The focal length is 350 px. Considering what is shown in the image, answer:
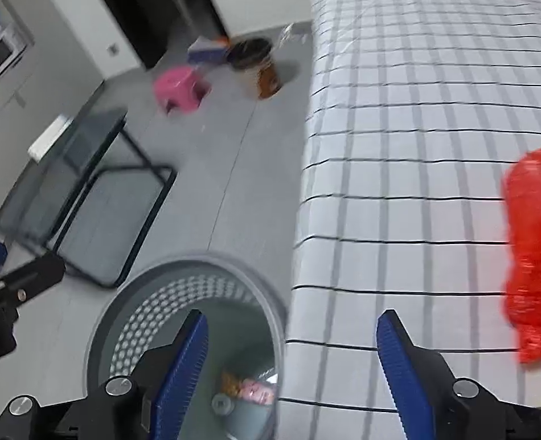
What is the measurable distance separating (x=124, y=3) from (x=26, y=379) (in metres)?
2.675

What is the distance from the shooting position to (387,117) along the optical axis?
378 mm

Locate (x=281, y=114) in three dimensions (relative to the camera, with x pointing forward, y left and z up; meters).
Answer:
(1.671, -0.048, 0.518)

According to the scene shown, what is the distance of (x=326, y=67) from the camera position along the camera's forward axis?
478mm

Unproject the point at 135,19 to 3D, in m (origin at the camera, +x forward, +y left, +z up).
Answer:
(2.386, 1.131, 1.656)

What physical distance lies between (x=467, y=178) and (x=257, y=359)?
43.5 centimetres

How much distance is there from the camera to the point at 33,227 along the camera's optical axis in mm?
1148

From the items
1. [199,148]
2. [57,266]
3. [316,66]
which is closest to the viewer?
[57,266]

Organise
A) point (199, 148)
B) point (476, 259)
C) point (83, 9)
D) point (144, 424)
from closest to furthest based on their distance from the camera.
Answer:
point (144, 424)
point (476, 259)
point (199, 148)
point (83, 9)

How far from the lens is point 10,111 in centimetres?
191.0

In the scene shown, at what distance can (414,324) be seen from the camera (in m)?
0.246

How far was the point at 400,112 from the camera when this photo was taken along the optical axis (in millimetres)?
377

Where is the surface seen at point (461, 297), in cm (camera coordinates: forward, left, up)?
(24.3, -15.1, -6.0)

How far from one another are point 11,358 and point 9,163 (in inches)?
52.60

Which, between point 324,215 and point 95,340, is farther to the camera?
point 95,340

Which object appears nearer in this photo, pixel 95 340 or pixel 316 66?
pixel 95 340

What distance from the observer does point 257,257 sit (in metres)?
1.245

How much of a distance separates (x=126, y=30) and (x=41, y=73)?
2.457 ft

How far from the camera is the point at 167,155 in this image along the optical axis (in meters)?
1.803

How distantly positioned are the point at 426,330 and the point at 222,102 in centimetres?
188.6

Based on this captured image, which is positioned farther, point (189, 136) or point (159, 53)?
point (159, 53)

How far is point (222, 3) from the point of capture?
207.8 centimetres

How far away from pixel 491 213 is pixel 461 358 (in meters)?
0.136
